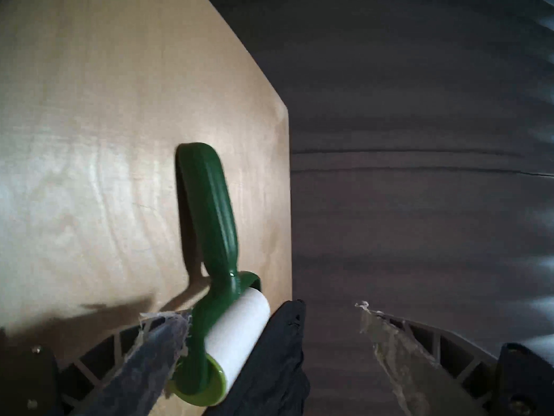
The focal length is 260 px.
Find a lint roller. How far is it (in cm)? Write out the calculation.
Location: (230, 316)
Edge pixels: (218, 402), (224, 176)
Size in the image = sqrt((224 - 218)^2 + (402 - 176)^2) = 226 px
Real size ≈ 14.4 cm
Depth = focal length * real size / size in the image = 260 * 14.4 / 226 = 16.6 cm
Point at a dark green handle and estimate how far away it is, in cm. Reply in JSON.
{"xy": [197, 161], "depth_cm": 16.0}
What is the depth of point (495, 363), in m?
0.058
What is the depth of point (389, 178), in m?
1.106
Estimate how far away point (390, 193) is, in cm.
112.4
